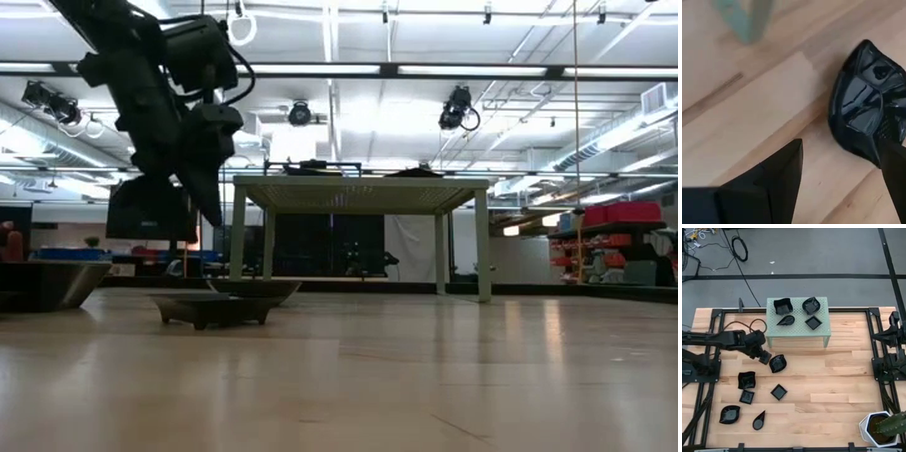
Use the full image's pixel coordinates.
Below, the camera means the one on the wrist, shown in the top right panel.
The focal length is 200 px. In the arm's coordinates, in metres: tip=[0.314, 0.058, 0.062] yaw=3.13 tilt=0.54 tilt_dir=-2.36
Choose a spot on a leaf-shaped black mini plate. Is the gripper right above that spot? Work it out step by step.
Leaf-shaped black mini plate: pixel (872, 100)
Going straight down, the gripper lands at: (805, 138)
Offset right in the image ~ 0.051 m
Offset up in the image ~ 0.033 m
Image right, in the arm's axes = (cos(yaw), sin(yaw)) = (cos(3.13), sin(3.13)) = (-1.000, 0.012)
Image up, in the arm's axes = (-sin(yaw), cos(yaw)) = (-0.012, -1.000)
Move = offset right * image right + offset up * image up = 0.051 * (-1.000, 0.012) + 0.033 * (-0.012, -1.000) = (-0.051, -0.032) m
Target = tip + move = (0.314, 0.058) + (-0.051, -0.032) = (0.263, 0.026) m
Distance to move = sqrt((-0.051)**2 + (-0.032)**2) = 0.060 m
Lined up (within 0.02 m)? 0.060 >= 0.02, so no
